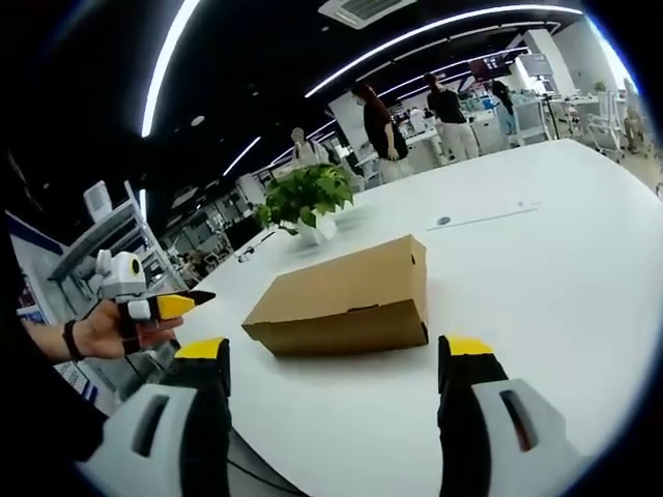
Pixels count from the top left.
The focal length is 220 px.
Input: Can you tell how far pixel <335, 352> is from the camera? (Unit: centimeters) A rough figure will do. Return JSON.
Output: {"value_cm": 30}
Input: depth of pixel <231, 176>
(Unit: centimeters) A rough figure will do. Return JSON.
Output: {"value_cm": 542}
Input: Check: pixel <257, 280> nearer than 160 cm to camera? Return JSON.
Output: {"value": true}
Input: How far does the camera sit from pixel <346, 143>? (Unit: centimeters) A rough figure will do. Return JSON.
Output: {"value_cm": 545}
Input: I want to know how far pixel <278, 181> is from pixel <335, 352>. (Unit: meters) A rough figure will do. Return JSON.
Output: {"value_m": 0.56}
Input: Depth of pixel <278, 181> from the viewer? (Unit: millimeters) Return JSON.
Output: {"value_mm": 676}
